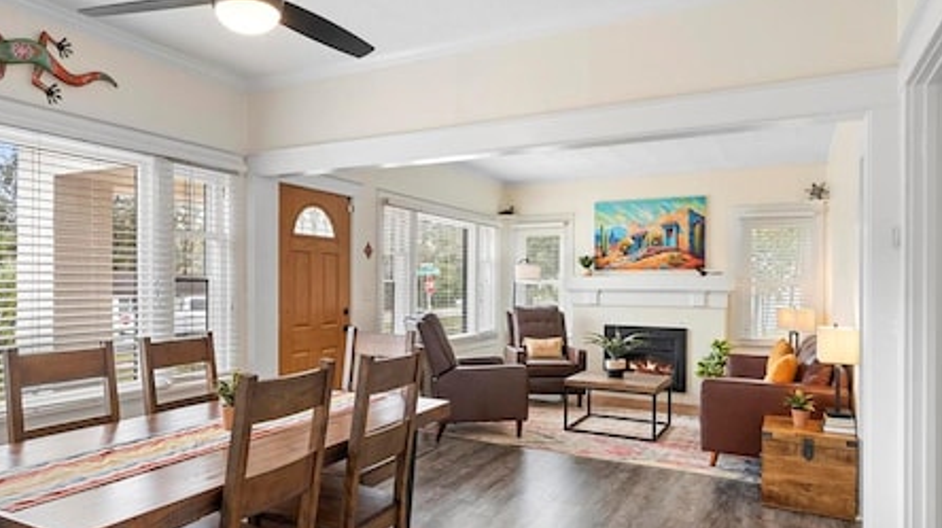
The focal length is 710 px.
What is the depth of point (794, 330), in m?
5.848
